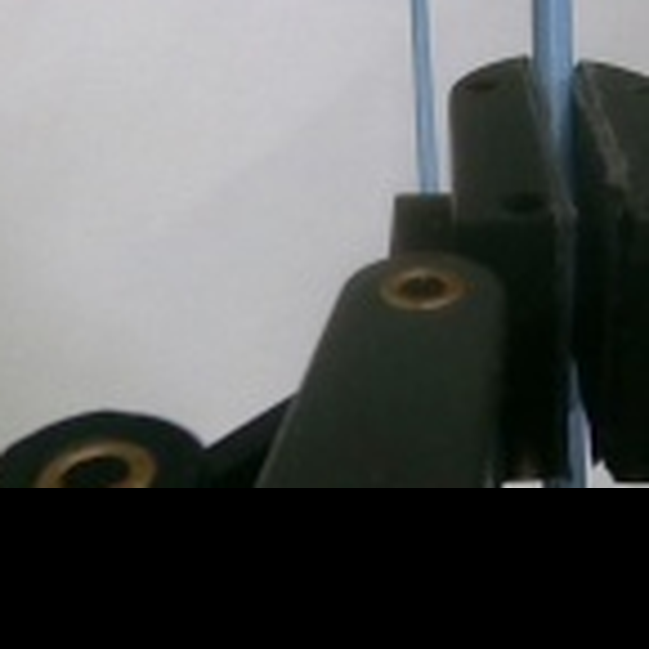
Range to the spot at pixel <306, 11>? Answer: 41.1 cm.
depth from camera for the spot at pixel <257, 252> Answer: 35.6 cm.
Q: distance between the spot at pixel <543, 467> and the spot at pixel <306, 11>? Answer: 34.2 cm.
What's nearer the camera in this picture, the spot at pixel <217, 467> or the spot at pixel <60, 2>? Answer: The spot at pixel <217, 467>.
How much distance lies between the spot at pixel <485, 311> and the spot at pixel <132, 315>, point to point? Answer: 27.4 cm.
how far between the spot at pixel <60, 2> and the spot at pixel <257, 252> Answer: 12.8 cm.
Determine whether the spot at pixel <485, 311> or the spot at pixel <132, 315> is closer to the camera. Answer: The spot at pixel <485, 311>.
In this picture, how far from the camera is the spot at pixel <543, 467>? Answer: 9.1 cm.
